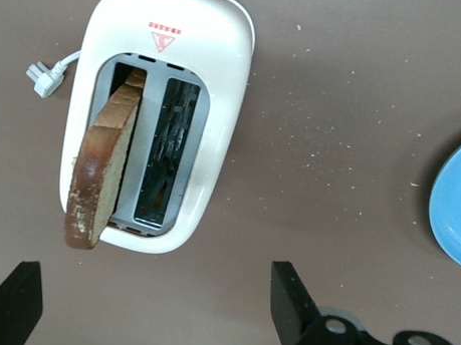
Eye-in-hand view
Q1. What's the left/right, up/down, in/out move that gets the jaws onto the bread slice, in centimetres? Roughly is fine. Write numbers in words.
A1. four centimetres to the left, three centimetres up, eight centimetres forward

